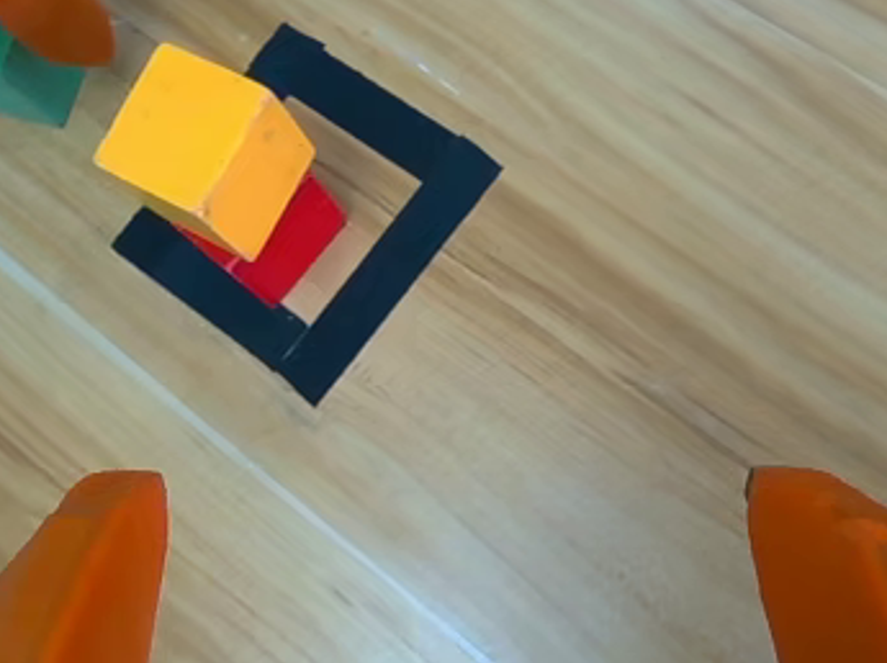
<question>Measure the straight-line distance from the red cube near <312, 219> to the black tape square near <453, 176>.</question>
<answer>About 5.2 cm</answer>
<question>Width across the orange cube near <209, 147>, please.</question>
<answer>About 5.3 cm</answer>
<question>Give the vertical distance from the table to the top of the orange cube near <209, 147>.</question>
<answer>About 8.0 cm</answer>
